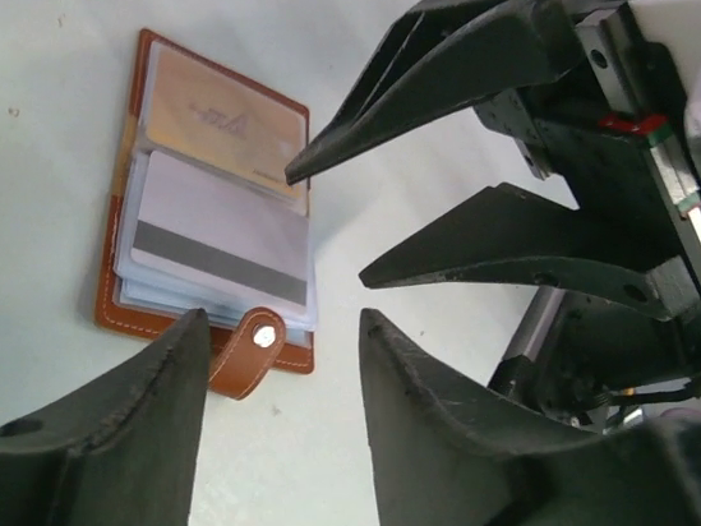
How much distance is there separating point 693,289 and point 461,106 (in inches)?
3.43

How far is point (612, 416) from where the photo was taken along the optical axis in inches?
16.80

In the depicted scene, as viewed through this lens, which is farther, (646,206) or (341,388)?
(341,388)

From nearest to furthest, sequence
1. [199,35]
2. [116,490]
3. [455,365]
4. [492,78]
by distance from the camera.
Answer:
1. [116,490]
2. [492,78]
3. [199,35]
4. [455,365]

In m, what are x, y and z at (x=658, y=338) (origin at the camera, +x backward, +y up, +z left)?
(-0.384, -0.050, -0.200)

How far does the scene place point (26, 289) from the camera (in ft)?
0.591

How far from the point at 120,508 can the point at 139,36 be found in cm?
24.9

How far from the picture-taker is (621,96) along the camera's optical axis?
0.152 m

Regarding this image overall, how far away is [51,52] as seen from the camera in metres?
0.220

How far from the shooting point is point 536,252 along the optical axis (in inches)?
7.79

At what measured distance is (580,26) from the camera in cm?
14.6

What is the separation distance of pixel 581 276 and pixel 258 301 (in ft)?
0.410

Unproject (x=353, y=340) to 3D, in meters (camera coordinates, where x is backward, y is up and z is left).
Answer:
(-0.283, -0.040, 0.000)

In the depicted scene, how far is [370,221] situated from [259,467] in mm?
163

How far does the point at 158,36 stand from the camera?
0.263 meters

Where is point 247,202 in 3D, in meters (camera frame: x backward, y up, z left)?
(-0.253, 0.028, 0.049)

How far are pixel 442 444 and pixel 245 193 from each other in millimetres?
203

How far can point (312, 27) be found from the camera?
36.8 centimetres

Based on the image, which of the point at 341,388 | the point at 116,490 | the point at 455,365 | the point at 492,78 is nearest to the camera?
the point at 116,490

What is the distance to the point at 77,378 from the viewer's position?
18.2 cm

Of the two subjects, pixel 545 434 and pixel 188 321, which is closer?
pixel 545 434

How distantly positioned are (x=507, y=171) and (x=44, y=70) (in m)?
0.385
